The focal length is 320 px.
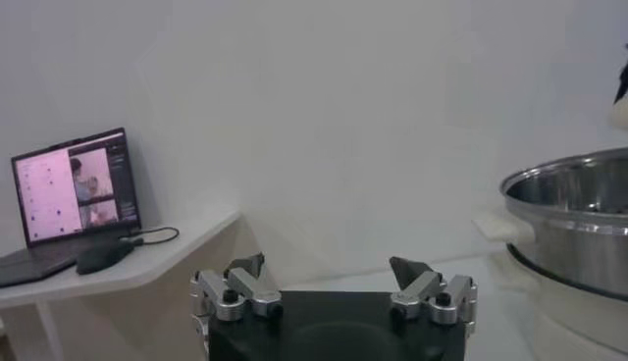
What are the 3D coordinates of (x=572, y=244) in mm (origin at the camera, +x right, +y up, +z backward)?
(227, -56, -282)

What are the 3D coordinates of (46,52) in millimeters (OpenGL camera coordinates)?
(-694, 333, -824)

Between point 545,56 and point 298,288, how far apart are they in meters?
0.70

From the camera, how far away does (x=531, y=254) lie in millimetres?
334

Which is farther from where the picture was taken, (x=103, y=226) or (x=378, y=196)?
(x=103, y=226)

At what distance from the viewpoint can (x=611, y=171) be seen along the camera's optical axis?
1.380 ft

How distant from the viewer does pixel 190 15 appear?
2.415ft

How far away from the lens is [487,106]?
64.4 cm

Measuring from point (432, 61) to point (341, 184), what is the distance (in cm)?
31.6

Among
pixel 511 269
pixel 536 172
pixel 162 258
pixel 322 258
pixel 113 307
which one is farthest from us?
pixel 113 307

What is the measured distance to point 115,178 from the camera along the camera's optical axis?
78.1 cm

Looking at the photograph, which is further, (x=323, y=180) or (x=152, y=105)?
(x=152, y=105)

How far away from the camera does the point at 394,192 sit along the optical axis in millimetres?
704

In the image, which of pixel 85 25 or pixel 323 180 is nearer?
pixel 323 180

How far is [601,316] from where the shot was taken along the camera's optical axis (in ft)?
0.92

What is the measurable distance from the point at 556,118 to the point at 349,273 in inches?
20.87

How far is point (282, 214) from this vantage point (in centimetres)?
76.1

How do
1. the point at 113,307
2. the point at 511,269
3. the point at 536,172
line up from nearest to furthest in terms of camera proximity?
the point at 511,269, the point at 536,172, the point at 113,307

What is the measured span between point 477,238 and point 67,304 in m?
1.12

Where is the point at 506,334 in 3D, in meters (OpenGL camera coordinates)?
(0.272, -0.216, -0.455)

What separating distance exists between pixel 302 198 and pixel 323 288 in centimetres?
20.6

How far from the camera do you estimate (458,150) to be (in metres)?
0.67

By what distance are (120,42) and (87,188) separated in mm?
369
